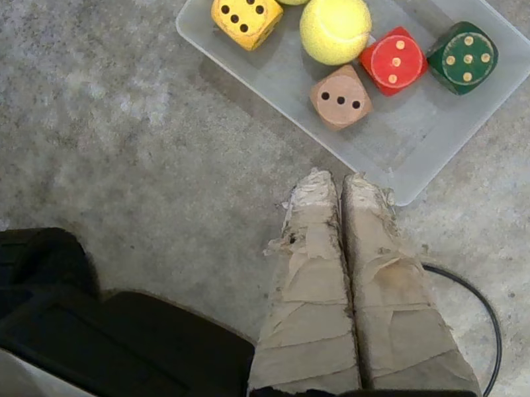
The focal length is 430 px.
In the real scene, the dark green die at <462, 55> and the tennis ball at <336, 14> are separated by 4.6 in, point to point.
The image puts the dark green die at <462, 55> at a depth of 14.6 in.
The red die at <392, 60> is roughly 1.9 in across.
